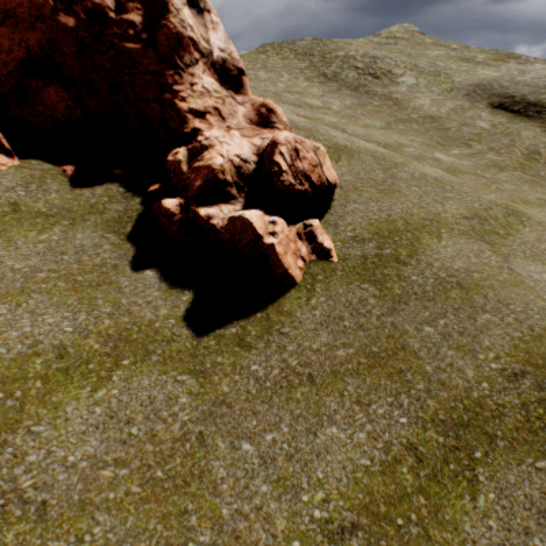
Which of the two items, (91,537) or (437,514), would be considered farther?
(437,514)

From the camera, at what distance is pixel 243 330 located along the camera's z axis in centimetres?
630

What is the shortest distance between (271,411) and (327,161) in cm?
477

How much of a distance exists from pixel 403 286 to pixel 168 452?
4059mm

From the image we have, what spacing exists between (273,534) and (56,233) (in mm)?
5482

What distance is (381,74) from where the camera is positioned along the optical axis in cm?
2989

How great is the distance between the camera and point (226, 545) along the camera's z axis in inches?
176

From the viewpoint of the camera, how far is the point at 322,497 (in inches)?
190

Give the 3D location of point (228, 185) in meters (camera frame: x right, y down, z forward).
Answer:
(-0.73, -1.50, 7.35)

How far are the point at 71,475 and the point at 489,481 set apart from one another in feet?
14.4

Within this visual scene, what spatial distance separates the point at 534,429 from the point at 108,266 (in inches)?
249

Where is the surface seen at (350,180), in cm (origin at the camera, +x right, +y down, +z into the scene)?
(171, -204, 916)

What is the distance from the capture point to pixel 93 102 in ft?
29.2

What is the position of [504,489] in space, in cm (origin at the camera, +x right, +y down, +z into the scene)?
(259, 238, 488)

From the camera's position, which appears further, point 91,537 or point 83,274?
point 83,274

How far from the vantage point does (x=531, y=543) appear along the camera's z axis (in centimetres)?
452

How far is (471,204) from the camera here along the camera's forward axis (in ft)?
31.4

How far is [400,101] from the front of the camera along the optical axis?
84.2ft

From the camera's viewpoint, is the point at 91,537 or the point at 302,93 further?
the point at 302,93

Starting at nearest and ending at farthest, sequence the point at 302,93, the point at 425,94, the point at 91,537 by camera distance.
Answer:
the point at 91,537
the point at 302,93
the point at 425,94

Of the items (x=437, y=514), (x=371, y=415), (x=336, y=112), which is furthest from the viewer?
(x=336, y=112)

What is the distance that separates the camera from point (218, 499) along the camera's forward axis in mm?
4743

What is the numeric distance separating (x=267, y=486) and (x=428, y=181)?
7.76 metres
